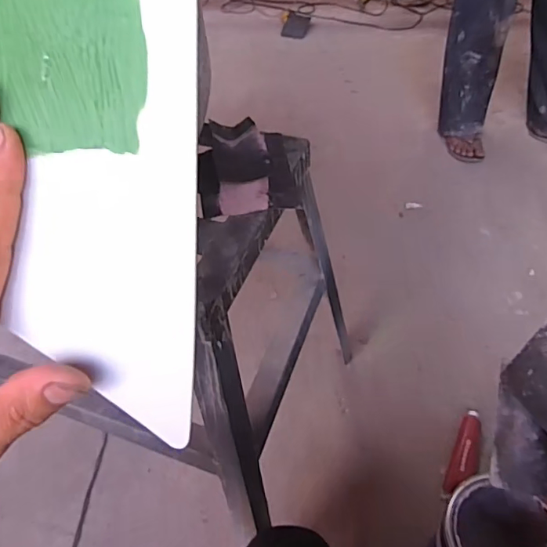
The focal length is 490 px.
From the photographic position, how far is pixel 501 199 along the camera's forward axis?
1378 millimetres

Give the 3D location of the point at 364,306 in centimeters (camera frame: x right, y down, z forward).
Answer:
(22.6, 8.0, 121.6)

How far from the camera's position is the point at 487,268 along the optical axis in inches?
49.55

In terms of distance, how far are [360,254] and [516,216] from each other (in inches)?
17.37

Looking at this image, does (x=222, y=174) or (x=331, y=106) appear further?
(x=331, y=106)

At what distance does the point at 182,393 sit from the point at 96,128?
0.11 meters

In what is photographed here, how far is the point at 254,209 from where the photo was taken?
1.776 feet

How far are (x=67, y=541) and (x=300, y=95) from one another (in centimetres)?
152.5

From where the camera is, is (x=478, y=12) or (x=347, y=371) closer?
(x=347, y=371)

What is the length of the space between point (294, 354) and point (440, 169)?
1.03 metres

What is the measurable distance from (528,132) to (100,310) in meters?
1.77

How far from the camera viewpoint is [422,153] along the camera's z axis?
1584 millimetres

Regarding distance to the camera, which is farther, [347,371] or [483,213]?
[483,213]

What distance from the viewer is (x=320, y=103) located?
1775 millimetres

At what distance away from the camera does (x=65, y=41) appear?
0.19 metres

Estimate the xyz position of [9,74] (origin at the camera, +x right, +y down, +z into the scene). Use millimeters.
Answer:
(-104, -79, 195)

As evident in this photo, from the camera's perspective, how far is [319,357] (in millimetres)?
1092

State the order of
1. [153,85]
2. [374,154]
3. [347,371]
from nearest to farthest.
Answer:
1. [153,85]
2. [347,371]
3. [374,154]

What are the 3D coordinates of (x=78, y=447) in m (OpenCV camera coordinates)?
(-0.381, 0.341, 0.975)

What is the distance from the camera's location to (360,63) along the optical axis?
2.00 metres

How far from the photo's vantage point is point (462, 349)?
1121mm

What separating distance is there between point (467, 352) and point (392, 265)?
0.989 feet

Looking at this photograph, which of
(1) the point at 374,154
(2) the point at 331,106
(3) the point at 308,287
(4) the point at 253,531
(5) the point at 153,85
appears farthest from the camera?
(2) the point at 331,106
